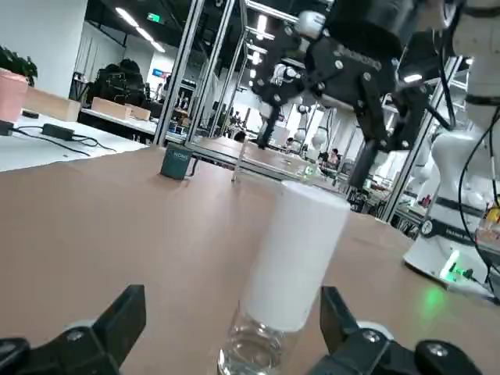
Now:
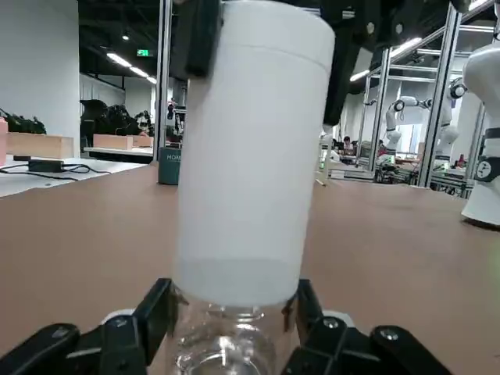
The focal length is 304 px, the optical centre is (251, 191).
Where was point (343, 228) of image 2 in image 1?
hidden
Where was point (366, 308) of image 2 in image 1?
[313, 321]
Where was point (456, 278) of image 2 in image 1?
[379, 311]
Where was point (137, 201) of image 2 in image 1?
[148, 194]
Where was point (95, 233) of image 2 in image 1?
[123, 223]
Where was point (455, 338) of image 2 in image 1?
hidden
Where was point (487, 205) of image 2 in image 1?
[423, 257]
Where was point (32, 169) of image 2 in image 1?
[45, 133]
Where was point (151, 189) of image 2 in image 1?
[154, 179]
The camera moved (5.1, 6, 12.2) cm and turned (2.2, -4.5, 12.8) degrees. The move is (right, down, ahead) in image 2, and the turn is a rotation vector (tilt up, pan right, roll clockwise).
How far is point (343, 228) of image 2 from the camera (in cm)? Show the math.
Same point in image 1: hidden, so can't triangulate
Estimated depth ≈ 53.7 cm
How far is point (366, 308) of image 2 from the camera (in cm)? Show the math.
Same point in image 1: (313, 321)
Lens distortion: small
With the camera's turn undone = (313, 321) rotated by (-2.2, 4.5, -12.8) degrees = (369, 318)
Shift in y = 318 - 308 = 10 px
Pixels from centre = 318 - 191 = 127 px
Depth = (focal length · move down - pixels from centre · move ahead) / shift = (304 · 6 - 127 · 12.2) / 10 = (1824 - 1549.4) / 10 = 274.6 / 10 = 27.5 cm
